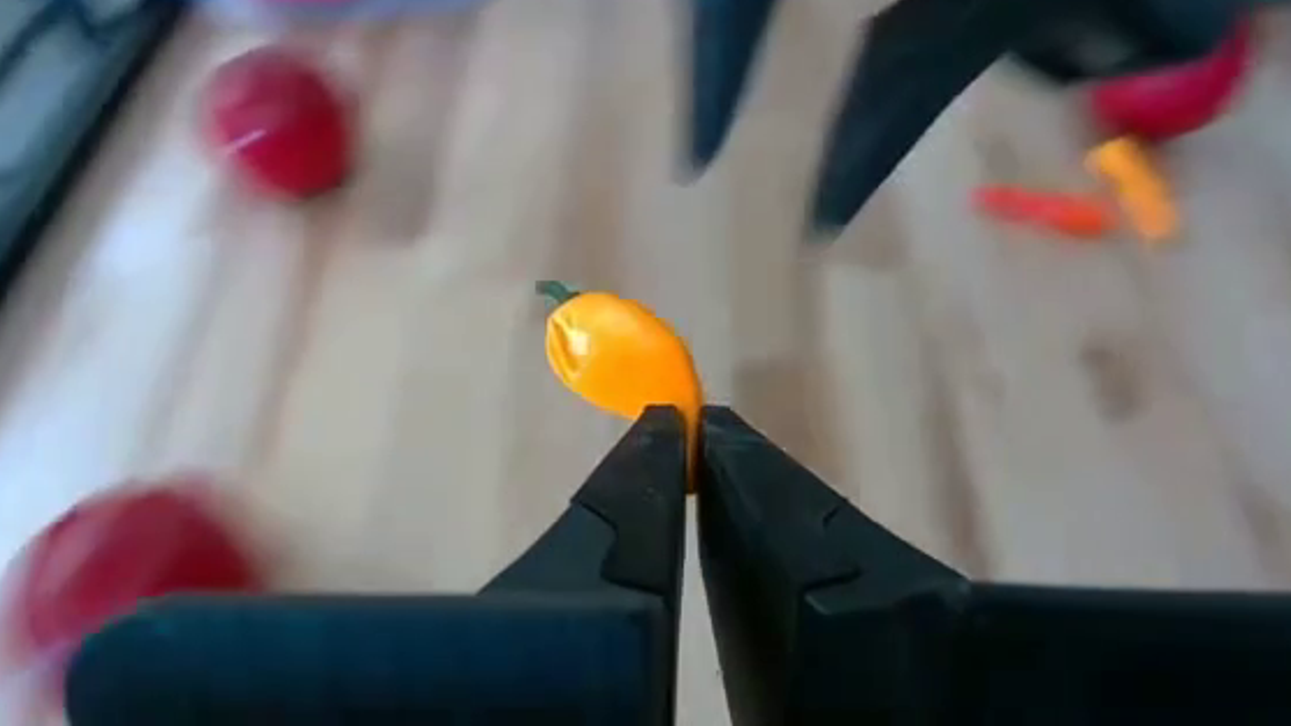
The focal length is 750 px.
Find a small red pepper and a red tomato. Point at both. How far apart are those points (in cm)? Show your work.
Small red pepper: at (1069, 214), depth ≈ 33.3 cm
Red tomato: at (276, 112), depth ≈ 32.5 cm
Difference in the image plane ≈ 35.2 cm
Depth difference = 33.3 - 32.5 = 0.8 cm
Total distance = √(difference in the image plane² + depth difference²) = √(35.2² + 0.8²) = 35.2 cm
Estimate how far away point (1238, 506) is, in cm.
26.2
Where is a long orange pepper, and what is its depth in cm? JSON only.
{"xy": [615, 351], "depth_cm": 12.9}
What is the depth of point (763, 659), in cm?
7.0
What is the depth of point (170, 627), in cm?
3.5
